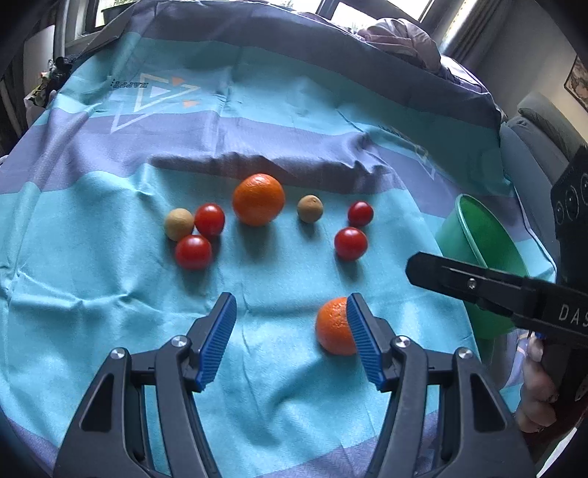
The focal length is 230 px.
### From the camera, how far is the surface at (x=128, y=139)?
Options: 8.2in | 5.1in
8.2in

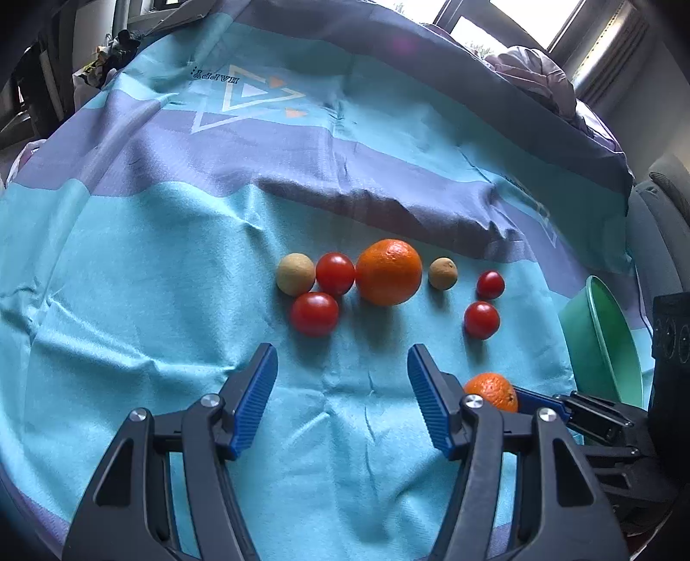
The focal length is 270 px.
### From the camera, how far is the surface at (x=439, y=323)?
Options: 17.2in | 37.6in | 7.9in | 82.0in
7.9in

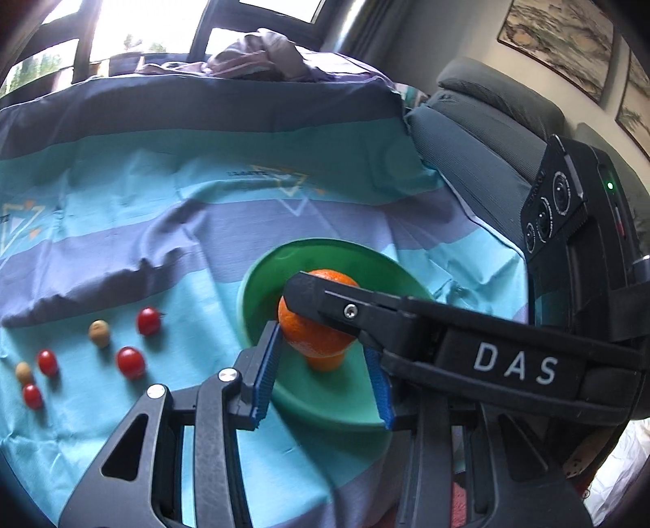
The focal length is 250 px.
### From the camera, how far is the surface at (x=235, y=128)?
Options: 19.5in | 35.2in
19.5in

